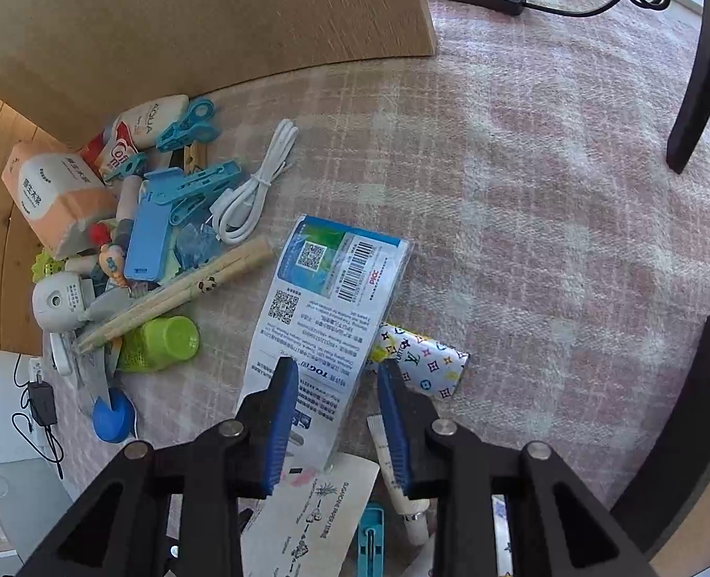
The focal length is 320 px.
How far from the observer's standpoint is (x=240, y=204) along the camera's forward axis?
160mm

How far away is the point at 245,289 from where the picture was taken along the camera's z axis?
0.173 metres

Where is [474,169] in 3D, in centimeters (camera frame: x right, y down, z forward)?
(5.4, -5.3, 13.2)

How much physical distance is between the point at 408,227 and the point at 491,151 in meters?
0.054

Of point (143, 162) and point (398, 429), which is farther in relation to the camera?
point (143, 162)

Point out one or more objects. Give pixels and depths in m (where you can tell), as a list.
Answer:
- patterned roll (428, 358): 0.127 m
- pouch (331, 301): 0.137 m
- white cable (257, 185)

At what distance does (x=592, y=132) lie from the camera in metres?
0.110

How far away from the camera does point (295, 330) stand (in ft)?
0.470

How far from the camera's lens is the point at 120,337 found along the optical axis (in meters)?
0.198

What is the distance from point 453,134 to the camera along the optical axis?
13.6 centimetres

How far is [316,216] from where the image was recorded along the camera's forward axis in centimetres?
15.9

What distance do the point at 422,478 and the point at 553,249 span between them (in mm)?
104

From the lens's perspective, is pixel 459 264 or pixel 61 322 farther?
pixel 61 322

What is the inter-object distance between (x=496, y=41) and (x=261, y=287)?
192 millimetres

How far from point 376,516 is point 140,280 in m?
0.193

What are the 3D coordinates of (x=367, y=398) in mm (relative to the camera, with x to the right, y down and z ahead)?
(6, 50, 143)

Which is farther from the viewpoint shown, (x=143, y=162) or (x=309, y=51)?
(x=143, y=162)

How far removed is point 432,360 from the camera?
12.7 cm
